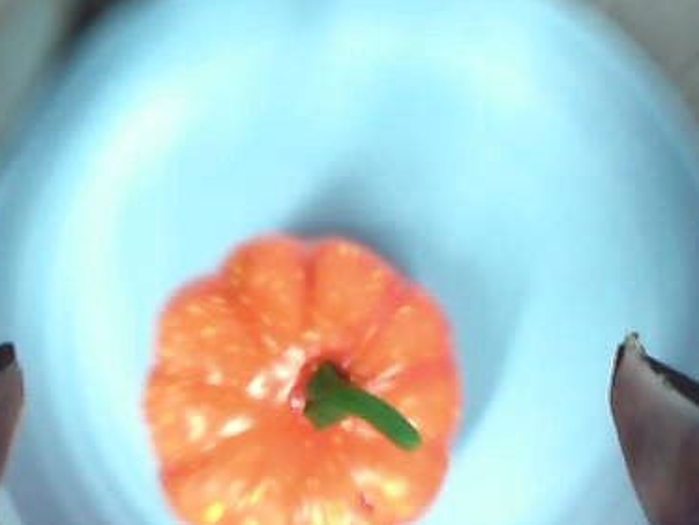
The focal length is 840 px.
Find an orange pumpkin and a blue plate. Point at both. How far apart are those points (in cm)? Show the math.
Orange pumpkin: at (302, 404), depth ~ 18.5 cm
Blue plate: at (400, 92), depth ~ 25.0 cm
Difference in the image plane ~ 8.2 cm
Depth difference = 25.0 - 18.5 = 6.5 cm
Total distance = sqrt(difference in the image plane**2 + depth difference**2) = sqrt(8.2**2 + 6.5**2) = 10.5 cm
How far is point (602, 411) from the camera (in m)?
0.236
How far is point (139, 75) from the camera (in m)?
0.240
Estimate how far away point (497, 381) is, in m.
0.239
